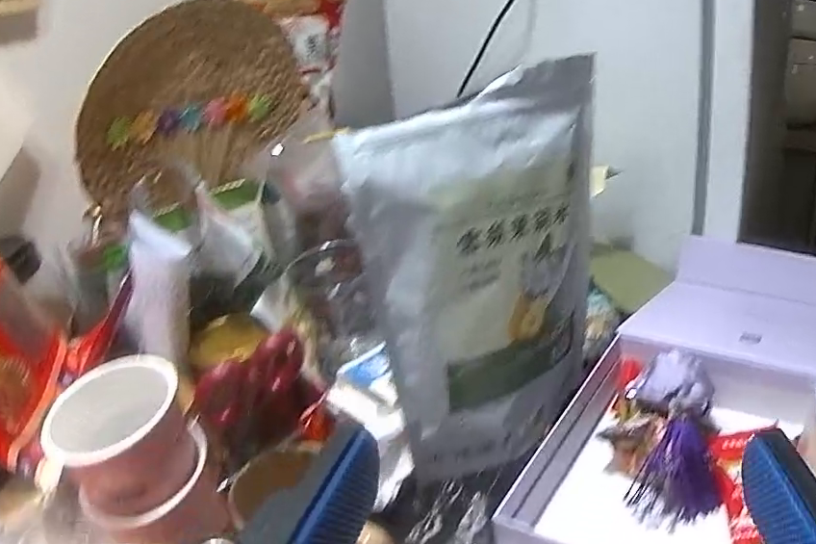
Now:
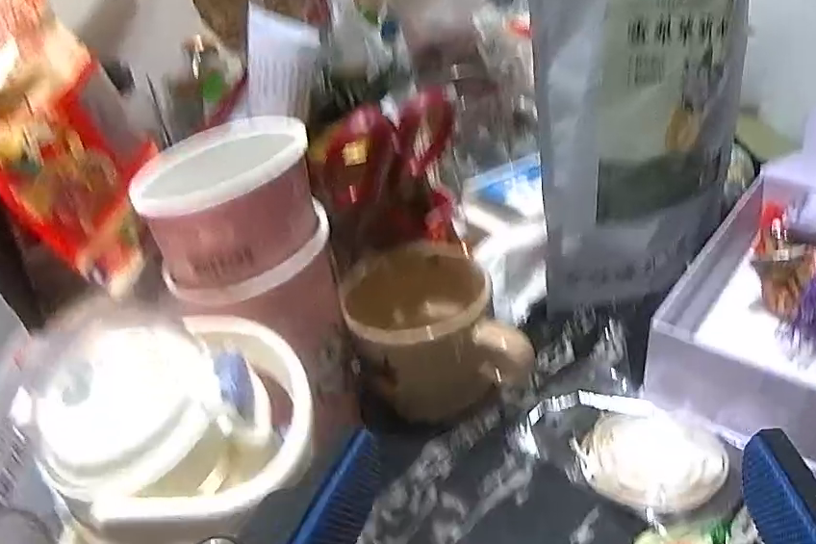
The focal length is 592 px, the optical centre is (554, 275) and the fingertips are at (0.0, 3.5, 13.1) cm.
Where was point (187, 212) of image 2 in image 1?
[88, 463]
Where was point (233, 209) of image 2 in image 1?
[124, 457]
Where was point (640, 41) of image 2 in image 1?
[472, 250]
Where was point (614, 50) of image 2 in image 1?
[447, 265]
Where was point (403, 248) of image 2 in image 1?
[281, 447]
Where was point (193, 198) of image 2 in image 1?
[91, 454]
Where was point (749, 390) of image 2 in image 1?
out of view
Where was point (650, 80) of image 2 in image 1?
[487, 282]
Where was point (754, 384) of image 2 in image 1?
out of view
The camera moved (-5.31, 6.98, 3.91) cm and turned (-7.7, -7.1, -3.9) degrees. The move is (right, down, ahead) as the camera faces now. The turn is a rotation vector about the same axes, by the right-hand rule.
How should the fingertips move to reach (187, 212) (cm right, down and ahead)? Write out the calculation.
Same point in image 1: (88, 463)
Lens distortion: too large to triangulate
Depth ≈ 20.0 cm
Right of the camera ≈ -14.5 cm
Down from the camera ≈ -2.5 cm
Offset = (right, down, depth) − fingertips = (-14.5, -2.5, 20.0) − (0.0, 3.5, 13.1) = (-14.5, -6.0, 6.9) cm
Would closing now pinch that exact spot? no
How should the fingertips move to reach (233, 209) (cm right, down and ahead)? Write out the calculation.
Same point in image 1: (124, 457)
Lens distortion: too large to triangulate
Depth ≈ 20.9 cm
Right of the camera ≈ -12.7 cm
Down from the camera ≈ -2.6 cm
Offset = (right, down, depth) − fingertips = (-12.7, -2.6, 20.9) − (0.0, 3.5, 13.1) = (-12.7, -6.1, 7.8) cm
Would closing now pinch that exact spot? no
